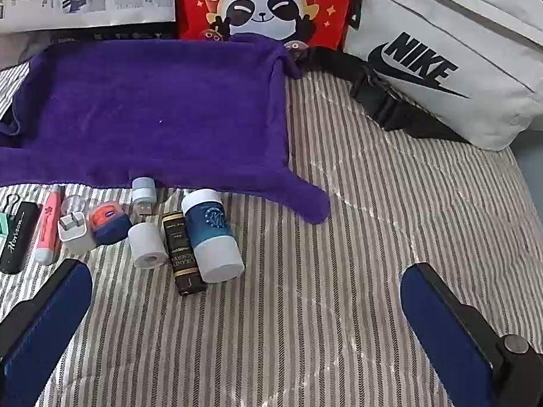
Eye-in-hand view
Estimate how far the fuzzy purple towel @ (181, 113) lies from the small white cylinder @ (149, 254) in the physical scene. [centimetres] Leave out the unit.
18.6

Of the white-capped blue plastic bottle and the fuzzy purple towel @ (181, 113), which lies nearer to the camera?
white-capped blue plastic bottle

Looking at this photo, what's the depth of the small white cylinder @ (149, 254)? [centimetres] Leave out the unit.
28.2

Looking at the white-capped blue plastic bottle, how wide is it? [centimetres] Leave out the unit.
3.3

Compute the real length of the white-capped blue plastic bottle. [centimetres] Leave out the unit.
8.1

